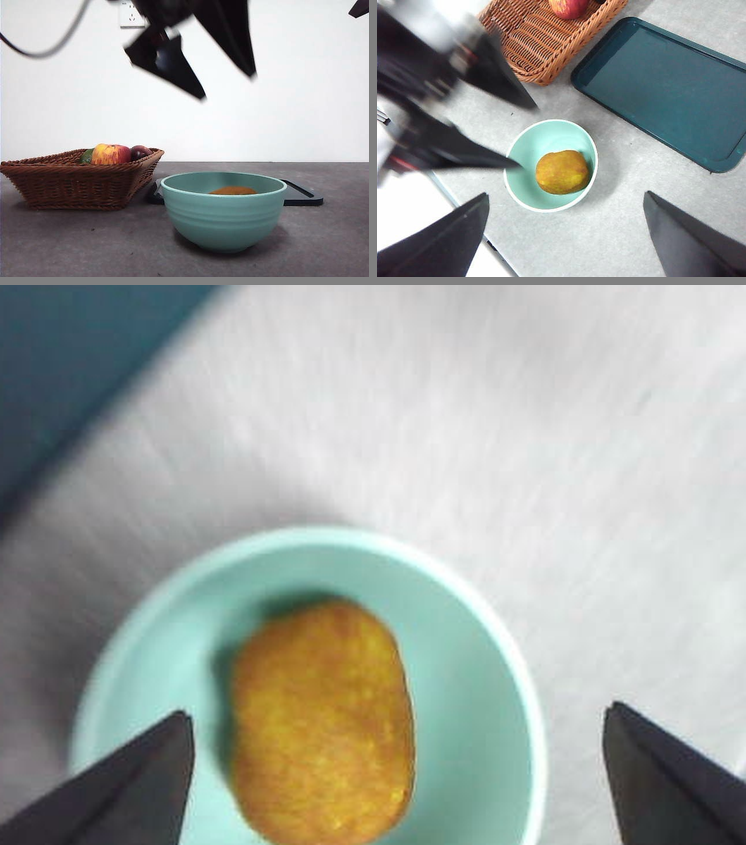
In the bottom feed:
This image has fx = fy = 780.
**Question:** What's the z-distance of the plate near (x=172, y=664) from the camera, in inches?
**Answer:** 10 in

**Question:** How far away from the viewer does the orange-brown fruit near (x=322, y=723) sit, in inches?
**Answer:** 8 in

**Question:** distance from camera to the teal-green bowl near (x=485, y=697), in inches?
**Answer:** 9 in

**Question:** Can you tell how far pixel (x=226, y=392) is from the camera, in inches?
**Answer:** 11 in

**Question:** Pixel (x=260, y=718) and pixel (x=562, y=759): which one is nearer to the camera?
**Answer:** pixel (x=260, y=718)

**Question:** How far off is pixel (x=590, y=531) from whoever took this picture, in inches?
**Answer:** 11 in

